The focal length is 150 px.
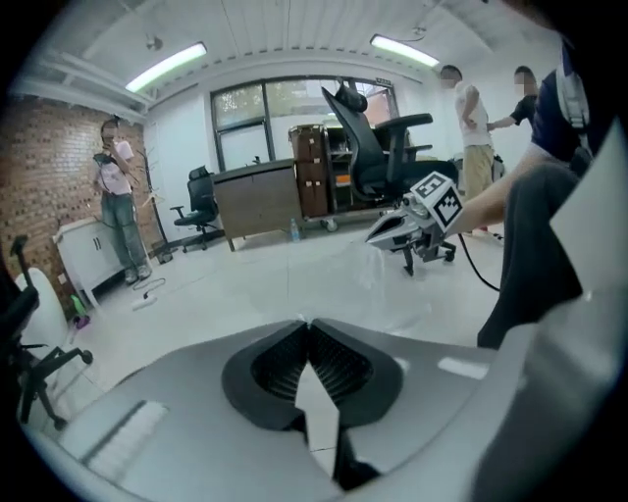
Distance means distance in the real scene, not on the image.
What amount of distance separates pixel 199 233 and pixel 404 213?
282.0cm

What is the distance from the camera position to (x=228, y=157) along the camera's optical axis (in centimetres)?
213.5

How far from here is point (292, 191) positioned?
1281 mm

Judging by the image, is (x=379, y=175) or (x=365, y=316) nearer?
(x=365, y=316)

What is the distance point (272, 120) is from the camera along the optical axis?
2.03 metres

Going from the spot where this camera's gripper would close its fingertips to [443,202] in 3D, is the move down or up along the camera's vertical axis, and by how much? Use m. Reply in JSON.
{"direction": "up", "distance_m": 0.130}

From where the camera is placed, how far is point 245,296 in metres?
0.70

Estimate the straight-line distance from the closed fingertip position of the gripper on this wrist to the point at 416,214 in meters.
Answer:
0.25

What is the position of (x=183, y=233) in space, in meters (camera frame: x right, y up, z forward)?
(-2.228, 0.278, 2.141)

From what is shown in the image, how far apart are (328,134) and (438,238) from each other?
1462 millimetres

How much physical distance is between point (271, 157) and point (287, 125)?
2.178 feet

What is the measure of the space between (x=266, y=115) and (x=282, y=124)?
0.32 m

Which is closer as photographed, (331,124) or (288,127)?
(331,124)

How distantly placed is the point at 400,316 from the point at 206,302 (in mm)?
903

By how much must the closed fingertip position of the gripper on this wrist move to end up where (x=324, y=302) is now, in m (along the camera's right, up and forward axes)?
(0.053, -0.168, 0.486)

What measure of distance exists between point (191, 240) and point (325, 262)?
2.10m

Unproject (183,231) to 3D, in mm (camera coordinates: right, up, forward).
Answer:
(-2197, 311, 2133)

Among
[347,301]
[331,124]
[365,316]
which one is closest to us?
[365,316]

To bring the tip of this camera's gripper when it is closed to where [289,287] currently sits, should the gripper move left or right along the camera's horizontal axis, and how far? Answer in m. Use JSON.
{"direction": "left", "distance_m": 0.107}

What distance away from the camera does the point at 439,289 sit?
0.53 meters

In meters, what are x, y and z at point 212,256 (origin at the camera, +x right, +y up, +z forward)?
(-0.995, -0.070, 1.363)

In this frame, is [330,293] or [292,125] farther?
[292,125]

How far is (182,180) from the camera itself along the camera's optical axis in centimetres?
184.5

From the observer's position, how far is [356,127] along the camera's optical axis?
26.65 inches

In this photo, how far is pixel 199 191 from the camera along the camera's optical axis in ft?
6.00

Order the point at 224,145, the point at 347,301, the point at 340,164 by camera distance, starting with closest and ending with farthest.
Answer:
1. the point at 347,301
2. the point at 340,164
3. the point at 224,145

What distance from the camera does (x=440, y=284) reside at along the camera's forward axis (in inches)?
21.84
